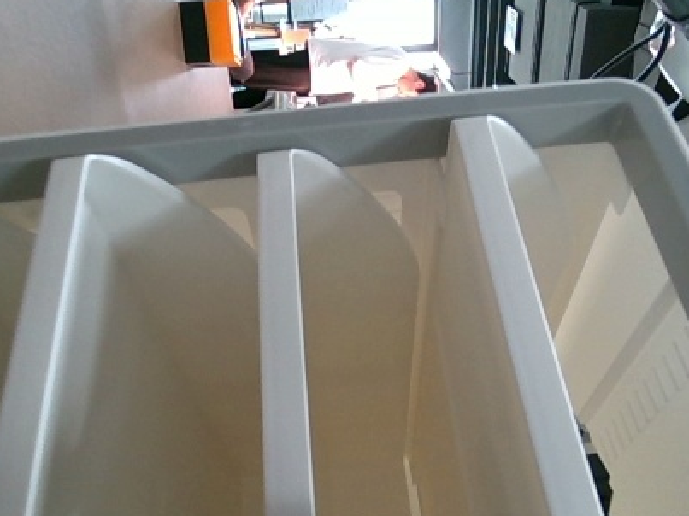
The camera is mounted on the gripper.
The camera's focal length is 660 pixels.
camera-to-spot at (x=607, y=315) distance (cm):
26.3
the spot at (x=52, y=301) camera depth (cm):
18.4
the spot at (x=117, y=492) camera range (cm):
20.5
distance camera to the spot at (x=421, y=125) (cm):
23.2
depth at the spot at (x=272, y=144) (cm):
23.5
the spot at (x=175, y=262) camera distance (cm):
25.4
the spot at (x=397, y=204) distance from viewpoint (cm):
25.7
